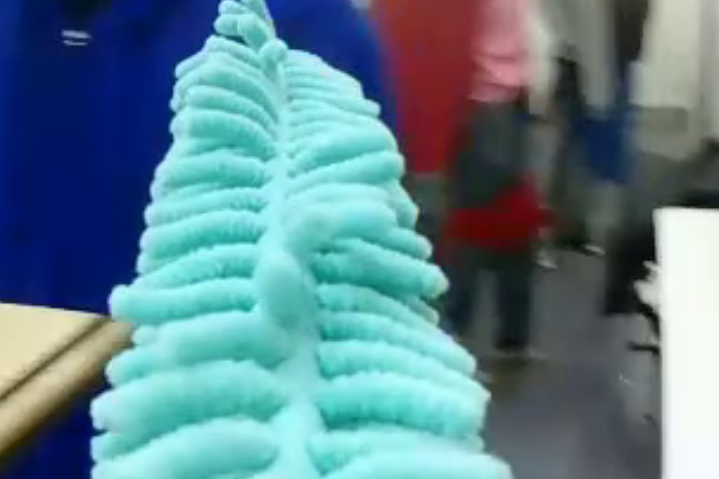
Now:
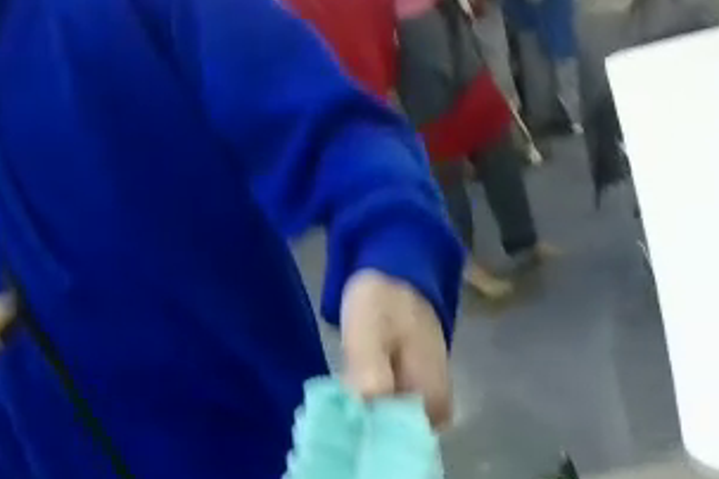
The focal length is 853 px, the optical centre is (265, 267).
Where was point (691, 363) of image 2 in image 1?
out of view
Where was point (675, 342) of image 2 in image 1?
out of view
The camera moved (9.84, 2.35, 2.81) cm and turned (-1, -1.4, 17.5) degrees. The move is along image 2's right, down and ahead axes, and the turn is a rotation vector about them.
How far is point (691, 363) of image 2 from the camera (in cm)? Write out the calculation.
Match in image 1: out of view, so can't triangulate
Depth by eye ≈ 70.2 cm
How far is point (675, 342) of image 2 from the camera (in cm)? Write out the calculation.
Match in image 1: out of view, so can't triangulate
Depth by eye ≈ 73.8 cm
